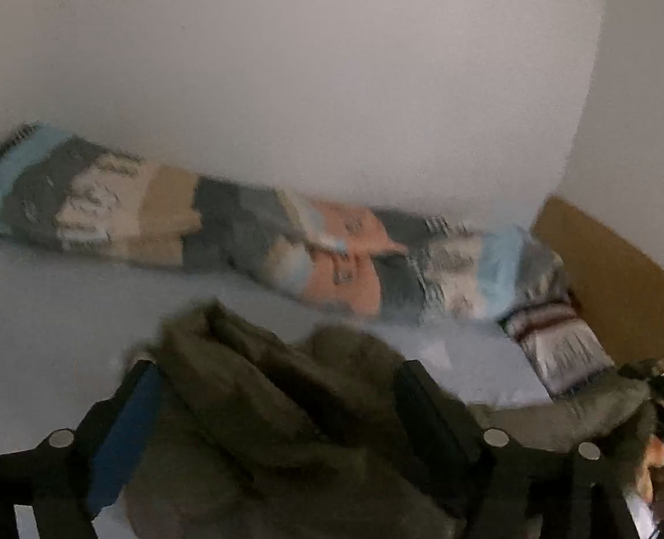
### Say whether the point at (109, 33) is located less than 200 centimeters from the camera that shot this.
Yes

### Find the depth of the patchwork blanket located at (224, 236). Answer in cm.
70.4 centimeters

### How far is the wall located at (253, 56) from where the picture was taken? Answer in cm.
92.3 centimeters

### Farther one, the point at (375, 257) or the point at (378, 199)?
The point at (378, 199)

